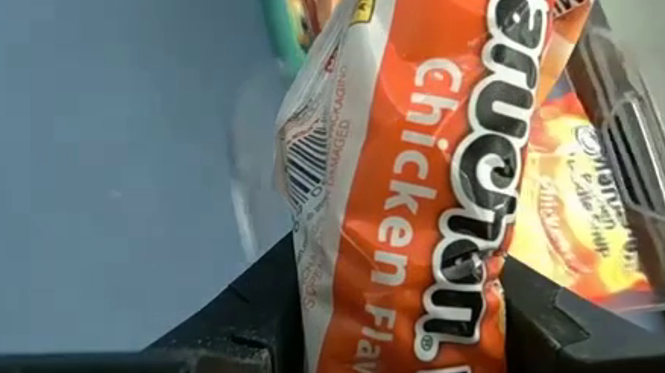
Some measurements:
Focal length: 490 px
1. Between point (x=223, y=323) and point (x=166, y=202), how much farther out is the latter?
239 mm
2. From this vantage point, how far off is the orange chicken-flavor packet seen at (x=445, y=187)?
62 mm
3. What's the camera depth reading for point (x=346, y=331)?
64 mm
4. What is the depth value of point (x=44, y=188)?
288 mm
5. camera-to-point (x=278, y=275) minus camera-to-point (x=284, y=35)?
-248 mm
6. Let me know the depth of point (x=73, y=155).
295 mm
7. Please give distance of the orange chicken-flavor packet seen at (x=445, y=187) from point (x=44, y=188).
287 mm
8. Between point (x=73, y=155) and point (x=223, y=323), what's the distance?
269 mm
